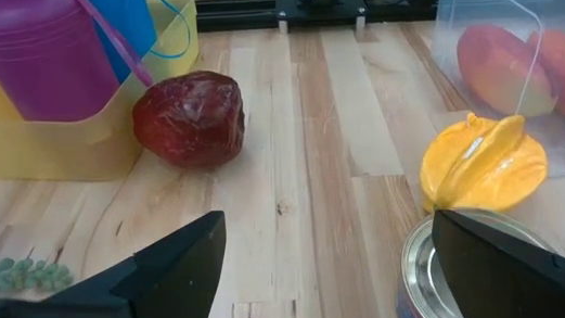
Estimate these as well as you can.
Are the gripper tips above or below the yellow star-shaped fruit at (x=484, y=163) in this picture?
The gripper tips appear below the yellow star-shaped fruit at (x=484, y=163) in the picture.
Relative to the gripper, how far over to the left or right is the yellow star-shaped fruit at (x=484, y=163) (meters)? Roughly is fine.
That's 0.11 meters right.
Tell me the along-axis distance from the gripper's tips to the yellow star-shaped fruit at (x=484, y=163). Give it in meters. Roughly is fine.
It's 0.11 meters.
